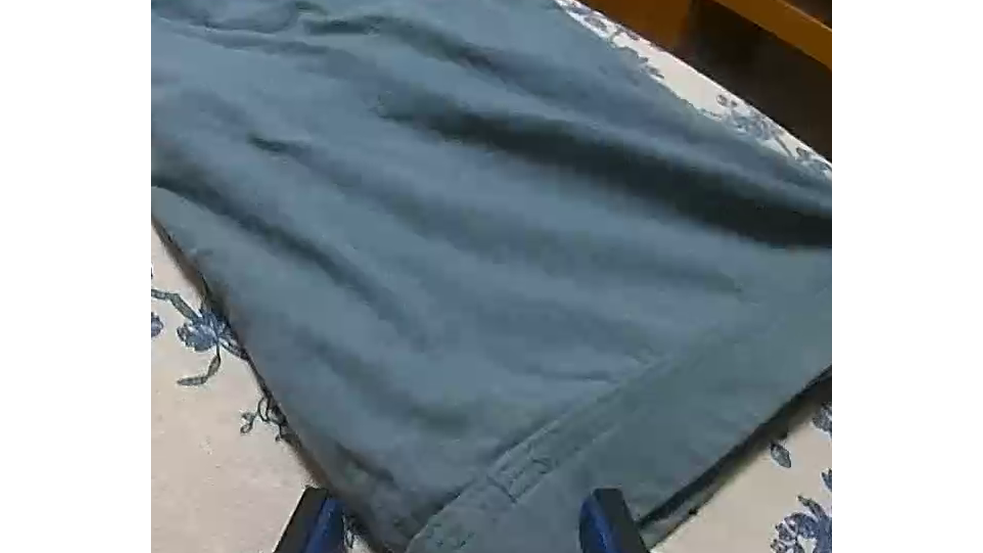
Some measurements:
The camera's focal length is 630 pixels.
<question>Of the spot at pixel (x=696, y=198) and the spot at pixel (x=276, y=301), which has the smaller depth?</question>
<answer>the spot at pixel (x=276, y=301)</answer>
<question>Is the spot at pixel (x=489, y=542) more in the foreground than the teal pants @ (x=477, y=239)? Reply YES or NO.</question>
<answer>YES</answer>
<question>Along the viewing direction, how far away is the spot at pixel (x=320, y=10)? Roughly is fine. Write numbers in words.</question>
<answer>ten inches</answer>
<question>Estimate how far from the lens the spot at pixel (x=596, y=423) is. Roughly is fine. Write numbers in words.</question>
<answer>five inches</answer>
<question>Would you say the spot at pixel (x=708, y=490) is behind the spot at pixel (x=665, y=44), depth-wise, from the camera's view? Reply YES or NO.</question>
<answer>NO</answer>
